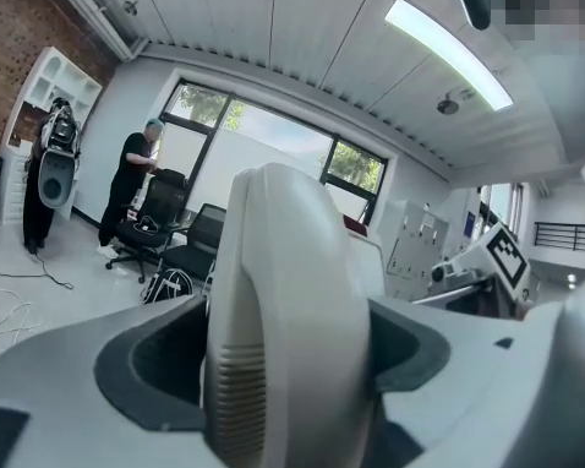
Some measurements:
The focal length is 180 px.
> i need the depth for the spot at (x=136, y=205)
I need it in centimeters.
211 centimetres
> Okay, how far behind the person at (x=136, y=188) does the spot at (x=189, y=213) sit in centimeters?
75 centimetres
